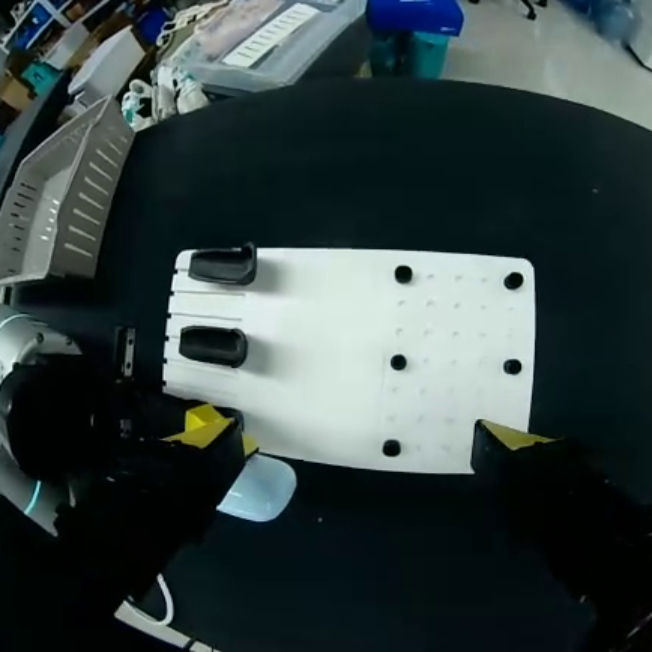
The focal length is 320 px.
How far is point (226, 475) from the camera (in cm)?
8.2
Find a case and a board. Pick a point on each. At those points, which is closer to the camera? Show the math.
Case: at (259, 492), depth: about 12.3 cm
Board: at (449, 322), depth: about 21.3 cm
Compare the depths: 12.3 < 21.3
Closer to the camera: case
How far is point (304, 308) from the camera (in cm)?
22.9
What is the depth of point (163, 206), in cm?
27.7
